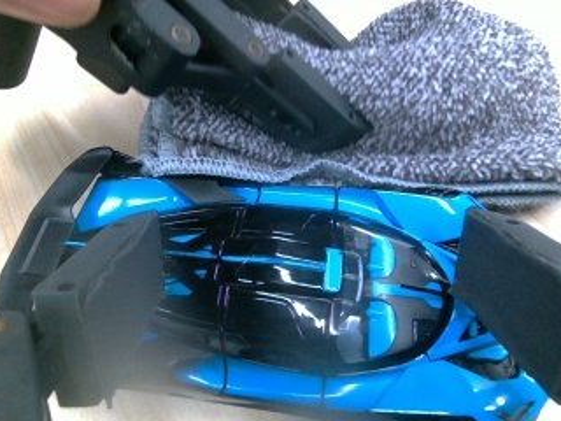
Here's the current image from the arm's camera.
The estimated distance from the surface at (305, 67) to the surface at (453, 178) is 6 cm.
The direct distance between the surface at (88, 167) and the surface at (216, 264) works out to 6 cm.
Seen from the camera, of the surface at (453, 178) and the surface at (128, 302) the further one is the surface at (453, 178).
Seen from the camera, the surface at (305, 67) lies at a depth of 11 cm.
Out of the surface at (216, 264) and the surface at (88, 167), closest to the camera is the surface at (216, 264).
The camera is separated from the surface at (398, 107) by 11 cm.
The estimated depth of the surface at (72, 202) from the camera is 11 cm.
